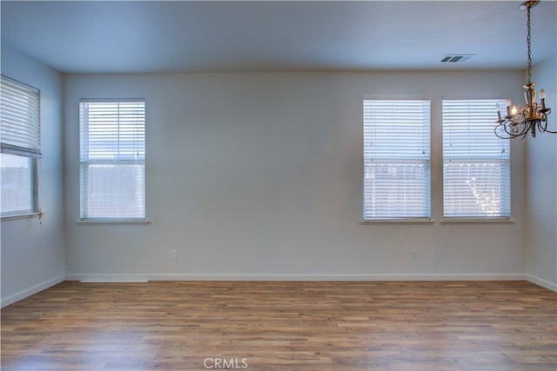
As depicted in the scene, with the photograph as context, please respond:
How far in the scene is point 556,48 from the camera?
10.7 ft

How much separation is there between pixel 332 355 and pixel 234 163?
101 inches

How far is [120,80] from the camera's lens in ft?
12.9

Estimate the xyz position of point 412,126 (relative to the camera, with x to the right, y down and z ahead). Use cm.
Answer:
(181, -80, 392)

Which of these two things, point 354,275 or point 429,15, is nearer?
point 429,15

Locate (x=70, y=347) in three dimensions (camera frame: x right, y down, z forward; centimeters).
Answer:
(-165, 129, 230)

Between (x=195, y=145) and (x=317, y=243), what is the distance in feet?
6.97

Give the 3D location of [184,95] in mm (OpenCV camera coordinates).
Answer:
(-1282, -1229, 3947)

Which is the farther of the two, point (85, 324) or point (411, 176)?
point (411, 176)

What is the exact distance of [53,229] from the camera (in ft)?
12.5

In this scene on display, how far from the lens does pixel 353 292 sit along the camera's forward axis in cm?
347

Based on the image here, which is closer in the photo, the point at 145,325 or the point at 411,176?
the point at 145,325

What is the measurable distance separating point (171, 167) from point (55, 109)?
1.68 m

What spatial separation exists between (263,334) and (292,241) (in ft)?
5.16

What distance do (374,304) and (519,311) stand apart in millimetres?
1412

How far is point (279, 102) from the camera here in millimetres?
3924

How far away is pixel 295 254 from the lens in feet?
12.9

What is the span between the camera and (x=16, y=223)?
10.6 feet

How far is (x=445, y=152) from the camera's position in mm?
3906

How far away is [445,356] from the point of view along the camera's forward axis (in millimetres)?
2176

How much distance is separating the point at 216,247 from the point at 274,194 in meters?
1.08
